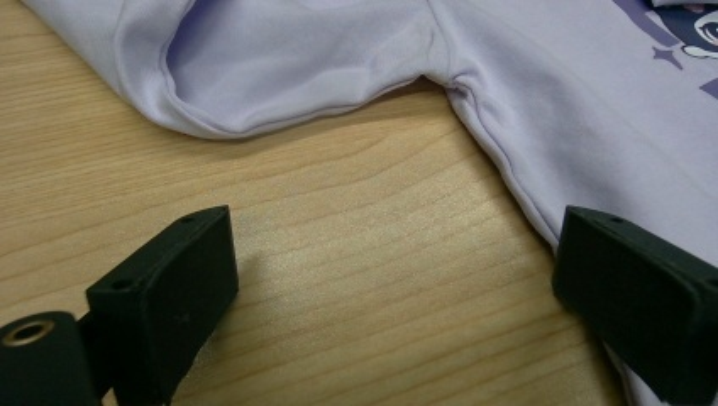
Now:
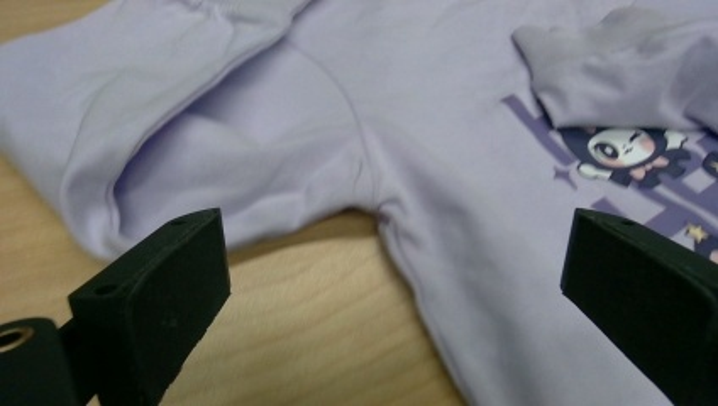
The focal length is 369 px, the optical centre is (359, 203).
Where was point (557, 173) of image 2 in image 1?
[658, 53]
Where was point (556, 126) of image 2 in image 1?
[655, 4]
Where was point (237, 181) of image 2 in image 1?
[297, 53]
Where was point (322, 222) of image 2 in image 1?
[390, 98]
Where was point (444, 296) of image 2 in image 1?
[531, 172]
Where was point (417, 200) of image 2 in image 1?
[497, 74]
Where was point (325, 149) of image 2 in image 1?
[392, 21]
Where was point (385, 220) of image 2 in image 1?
[461, 93]
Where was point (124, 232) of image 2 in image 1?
[182, 98]
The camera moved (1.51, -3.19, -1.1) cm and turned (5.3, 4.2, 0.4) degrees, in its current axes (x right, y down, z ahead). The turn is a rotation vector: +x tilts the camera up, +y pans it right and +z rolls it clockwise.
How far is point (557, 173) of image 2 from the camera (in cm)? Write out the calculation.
Match in image 1: (658, 53)
Lens distortion: small
Corrected for the turn = (658, 53) rotated by (-5.3, -4.2, -0.4) degrees = (607, 96)
Shift in y = 96 − 173 = -77 px
Pixels from centre = 96 − 203 = -107 px
Depth = (focal length × move down − pixels from centre × move ahead) / shift = (369 × (-3.19) − (-107) × (-1.1)) / (-77) = (-1177.11 − 117.7) / (-77) = -1294.81 / (-77) = 16.8 cm
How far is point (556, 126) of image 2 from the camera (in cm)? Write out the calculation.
Match in image 1: (655, 4)
Lens distortion: small
Corrected for the turn = (655, 4) rotated by (-5.3, -4.2, -0.4) degrees = (601, 53)
Shift in y = 53 − 126 = -73 px
Pixels from centre = 53 − 203 = -150 px
Depth = (focal length × move down − pixels from centre × move ahead) / shift = (369 × (-3.19) − (-150) × (-1.1)) / (-73) = (-1177.11 − 165) / (-73) = -1342.11 / (-73) = 18.4 cm
